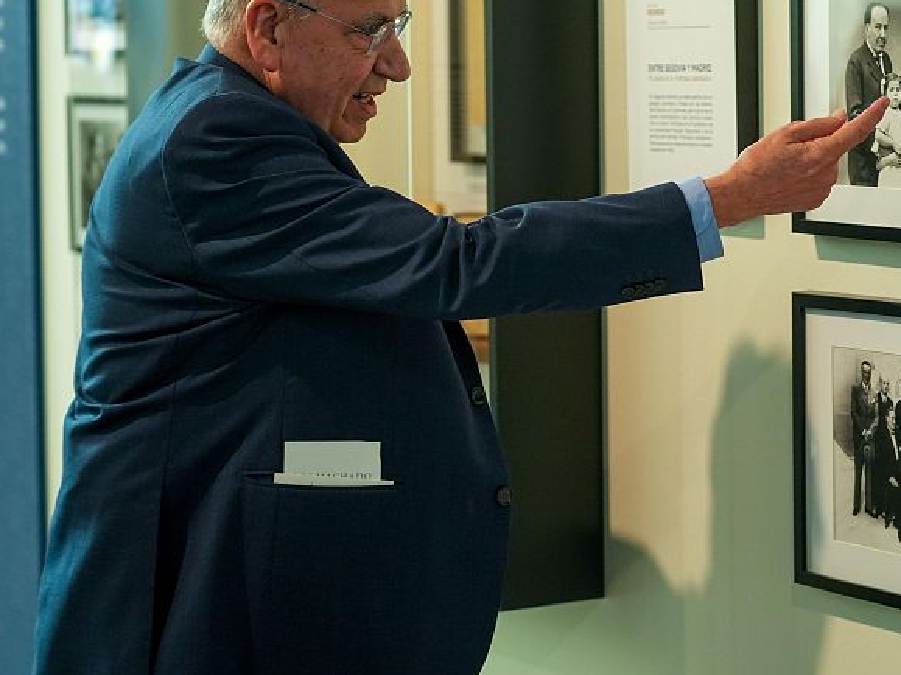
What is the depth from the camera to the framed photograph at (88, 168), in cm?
409.0
